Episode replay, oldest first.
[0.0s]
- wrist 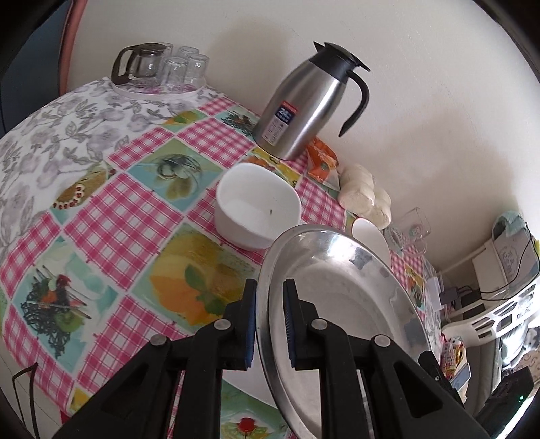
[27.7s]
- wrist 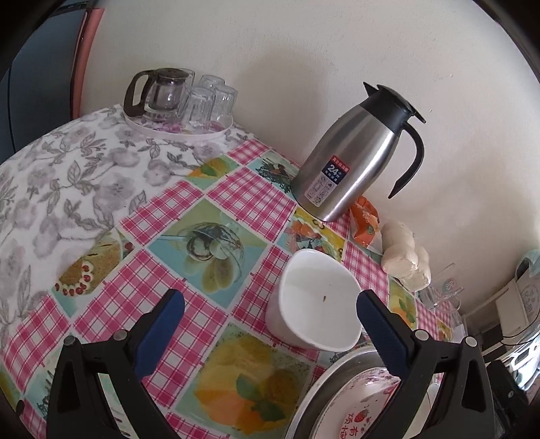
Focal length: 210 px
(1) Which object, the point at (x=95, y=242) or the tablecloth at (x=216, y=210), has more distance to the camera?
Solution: Farther: the tablecloth at (x=216, y=210)
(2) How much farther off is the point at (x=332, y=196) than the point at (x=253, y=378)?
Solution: Estimated 177 mm.
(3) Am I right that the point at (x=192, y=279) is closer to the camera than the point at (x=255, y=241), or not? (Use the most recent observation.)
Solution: yep
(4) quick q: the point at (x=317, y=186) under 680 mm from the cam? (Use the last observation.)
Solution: yep
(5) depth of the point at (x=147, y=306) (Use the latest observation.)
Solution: I'd estimate 172 mm.
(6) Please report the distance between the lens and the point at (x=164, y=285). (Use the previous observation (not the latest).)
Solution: 203 mm or so.
